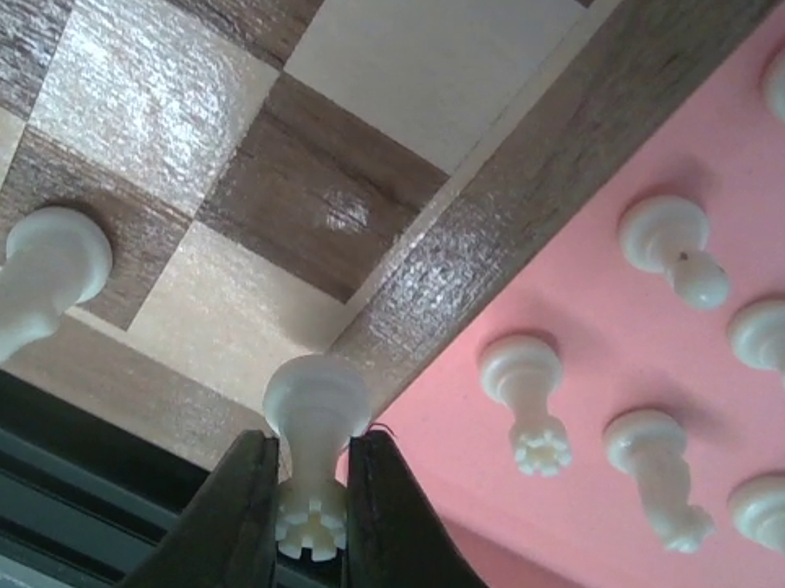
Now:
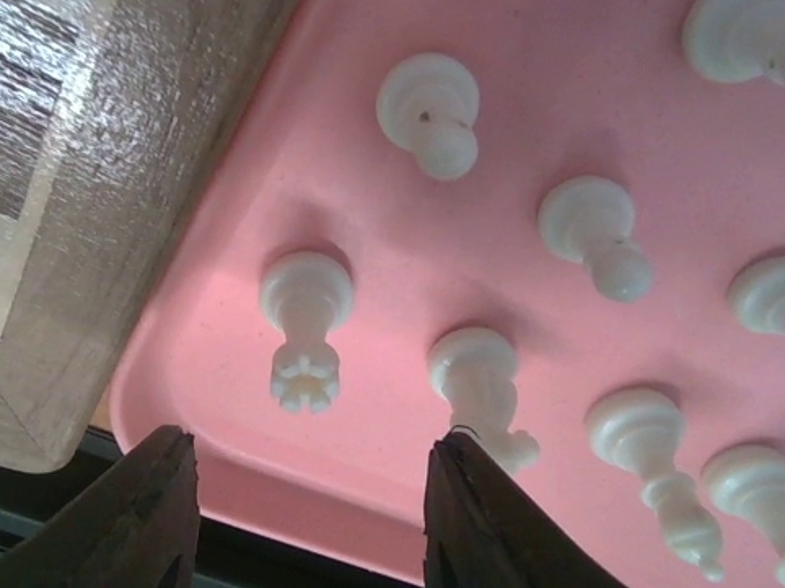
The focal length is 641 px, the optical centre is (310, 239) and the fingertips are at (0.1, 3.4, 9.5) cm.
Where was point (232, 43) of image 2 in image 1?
[564, 198]
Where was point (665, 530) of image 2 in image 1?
out of view
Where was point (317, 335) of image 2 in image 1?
[541, 410]
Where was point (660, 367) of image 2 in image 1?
out of view
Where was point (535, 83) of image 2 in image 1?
[752, 226]
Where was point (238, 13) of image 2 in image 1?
[576, 179]
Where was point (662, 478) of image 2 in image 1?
out of view
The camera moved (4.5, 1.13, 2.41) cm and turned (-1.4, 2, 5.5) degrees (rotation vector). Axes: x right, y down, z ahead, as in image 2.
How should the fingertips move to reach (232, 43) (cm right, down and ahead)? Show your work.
Same point in image 1: (564, 198)
Lens distortion: small
Corrected for the turn = (564, 198) rotated by (1.4, -2, -5.5) degrees = (533, 160)
Parallax in x = 533 - 232 = 301 px
Pixels from centre = 533 - 310 = 223 px
Depth = (focal length · move right - pixels from centre · move ahead) / parallax = (641 · 4.5 - 223 · 2.41) / 301 = (2884.5 - 537.43) / 301 = 2347.07 / 301 = 7.8 cm
Right of the camera = (x - centre x) · depth / focal length = (232 - 310) · 7.8 / 641 = -0.9 cm
Down from the camera = (y - centre y) · depth / focal length = (43 - 239) · 7.8 / 641 = -2.4 cm
From the fingertips = (right, down, depth) - fingertips = (-0.9, -2.4, 7.8) - (0.1, 3.4, 9.5) = (-1.0, -5.8, -1.7) cm
Between the fingers? no
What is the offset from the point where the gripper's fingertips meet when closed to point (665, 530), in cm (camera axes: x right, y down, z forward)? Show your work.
Same point in image 1: out of view, so can't triangulate
Depth ≈ 11.7 cm
Right of the camera = (x - centre x) · depth / focal length = (665 - 310) · 11.7 / 641 = 6.5 cm
Down from the camera = (y - centre y) · depth / focal length = (530 - 239) · 11.7 / 641 = 5.3 cm
From the fingertips = (right, down, depth) - fingertips = (6.5, 5.3, 11.7) - (0.1, 3.4, 9.5) = (6.4, 1.9, 2.2) cm
Between the fingers? no
